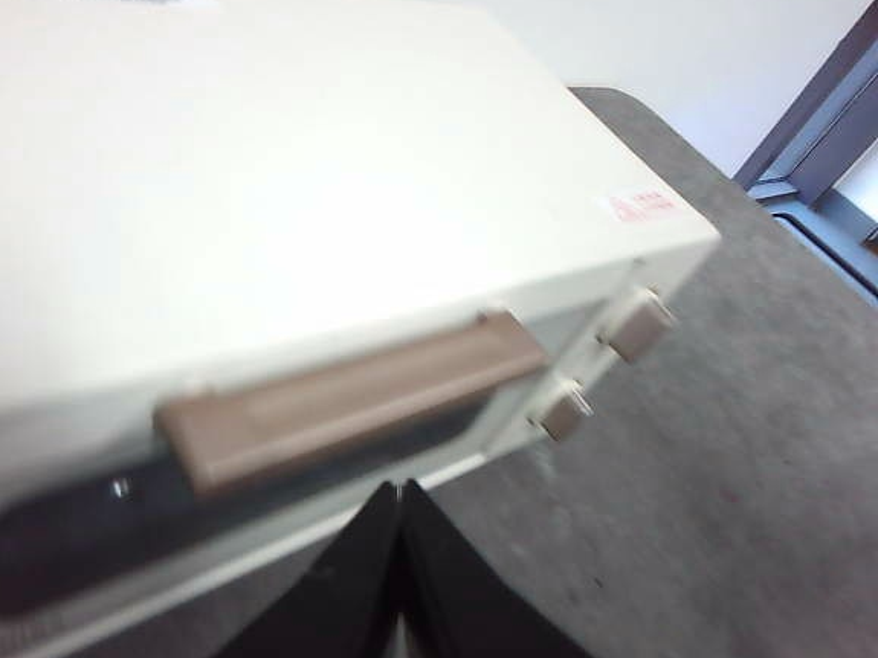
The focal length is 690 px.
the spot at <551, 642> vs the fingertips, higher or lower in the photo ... lower
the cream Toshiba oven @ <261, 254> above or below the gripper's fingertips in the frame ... above
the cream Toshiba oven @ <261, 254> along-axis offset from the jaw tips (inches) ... 4
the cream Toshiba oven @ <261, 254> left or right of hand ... left
